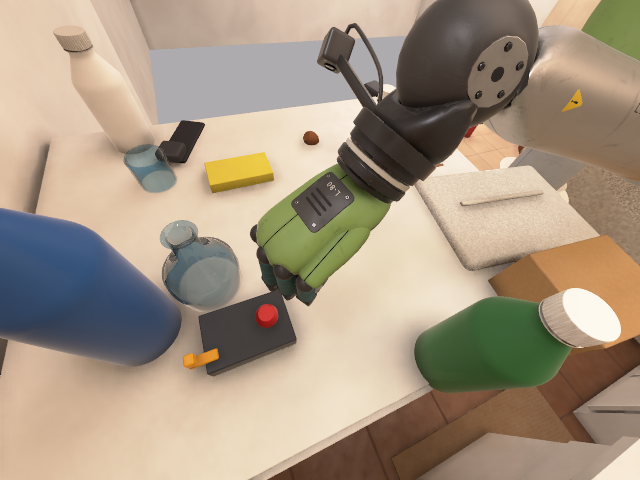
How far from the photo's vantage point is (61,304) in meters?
0.20

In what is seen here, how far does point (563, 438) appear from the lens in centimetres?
107.7

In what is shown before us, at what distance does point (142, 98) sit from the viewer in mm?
1686

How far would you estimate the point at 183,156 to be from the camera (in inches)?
21.95

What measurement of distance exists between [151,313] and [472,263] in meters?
0.51

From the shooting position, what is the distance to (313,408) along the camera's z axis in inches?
13.21

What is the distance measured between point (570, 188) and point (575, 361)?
0.91m

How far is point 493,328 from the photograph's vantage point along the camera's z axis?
0.808 ft

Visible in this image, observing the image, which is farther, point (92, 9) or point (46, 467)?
point (92, 9)

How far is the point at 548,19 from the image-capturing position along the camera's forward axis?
6.975ft

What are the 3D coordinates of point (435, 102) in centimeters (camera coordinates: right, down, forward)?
(6.5, -7.7, 14.3)

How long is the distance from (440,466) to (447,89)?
1.32 meters

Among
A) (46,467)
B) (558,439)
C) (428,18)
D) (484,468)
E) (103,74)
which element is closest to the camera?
(428,18)

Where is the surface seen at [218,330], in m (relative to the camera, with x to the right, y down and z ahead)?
(-0.140, 0.125, 0.350)

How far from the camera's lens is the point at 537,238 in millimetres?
513

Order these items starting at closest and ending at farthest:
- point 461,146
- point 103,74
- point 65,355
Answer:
point 65,355 → point 103,74 → point 461,146

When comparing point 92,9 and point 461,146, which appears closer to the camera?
point 92,9

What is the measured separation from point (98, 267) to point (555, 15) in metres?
3.38

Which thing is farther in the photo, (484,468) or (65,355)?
(484,468)

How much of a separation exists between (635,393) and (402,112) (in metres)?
1.64

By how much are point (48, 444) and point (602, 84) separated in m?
0.59

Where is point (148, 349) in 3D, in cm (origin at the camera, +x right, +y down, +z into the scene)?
(-21.6, 13.8, 32.0)

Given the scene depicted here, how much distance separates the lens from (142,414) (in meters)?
0.32
